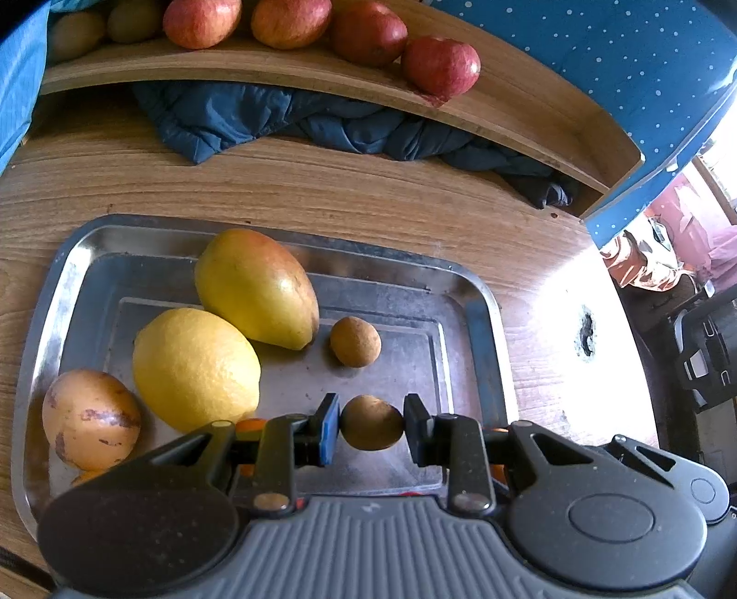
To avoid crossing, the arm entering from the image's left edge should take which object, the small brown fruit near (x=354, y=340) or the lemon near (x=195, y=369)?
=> the lemon
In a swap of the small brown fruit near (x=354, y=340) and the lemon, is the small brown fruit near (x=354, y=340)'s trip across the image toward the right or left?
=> left
